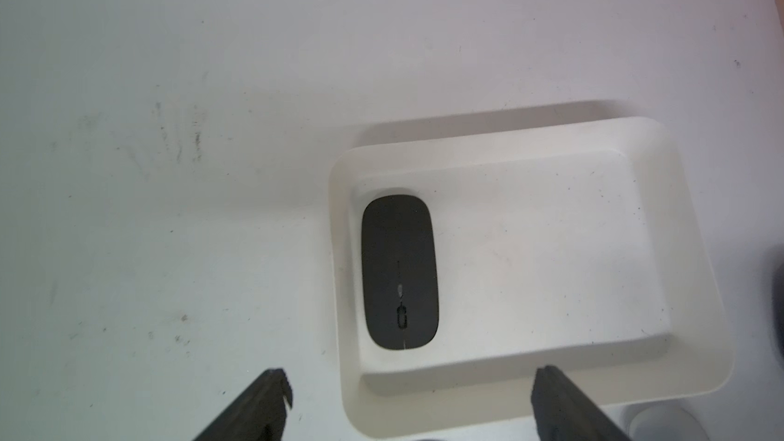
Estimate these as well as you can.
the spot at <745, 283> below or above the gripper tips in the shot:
above
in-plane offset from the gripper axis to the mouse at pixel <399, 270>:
1.0 cm to the left; 5.9 cm down
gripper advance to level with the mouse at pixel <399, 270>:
12.6 cm
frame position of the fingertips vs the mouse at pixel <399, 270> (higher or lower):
lower
